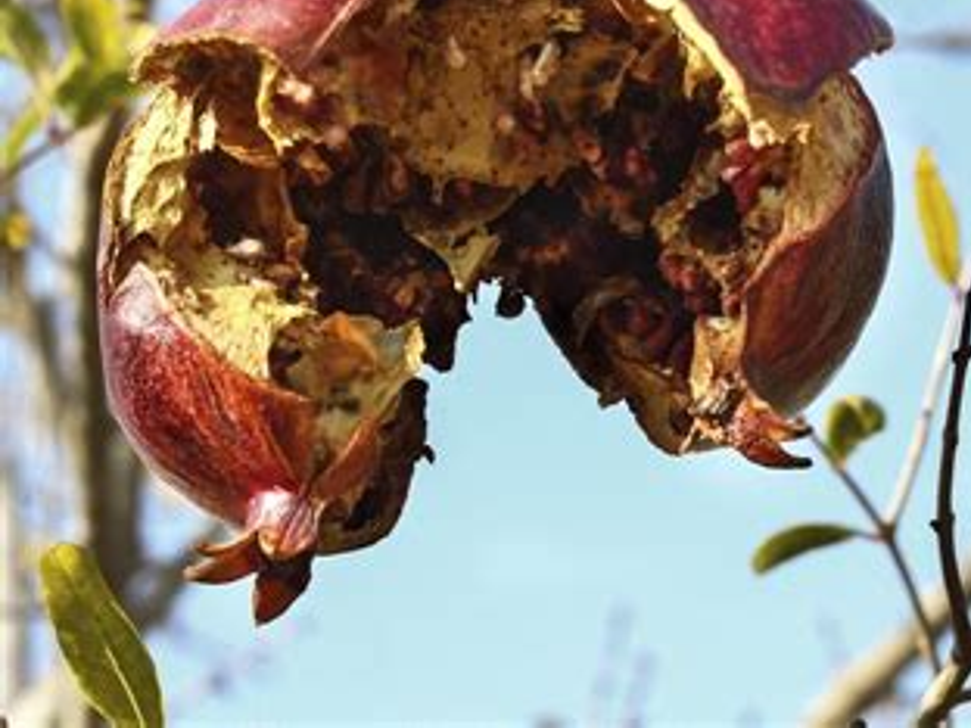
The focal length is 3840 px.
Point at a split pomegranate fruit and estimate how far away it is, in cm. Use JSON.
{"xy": [462, 182], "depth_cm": 50.1}
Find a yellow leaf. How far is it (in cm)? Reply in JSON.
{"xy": [938, 219], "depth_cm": 55.0}
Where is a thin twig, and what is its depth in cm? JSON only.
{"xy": [953, 458], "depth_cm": 43.9}
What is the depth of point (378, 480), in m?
0.482
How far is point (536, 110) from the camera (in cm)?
50.2
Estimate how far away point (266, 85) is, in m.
0.469
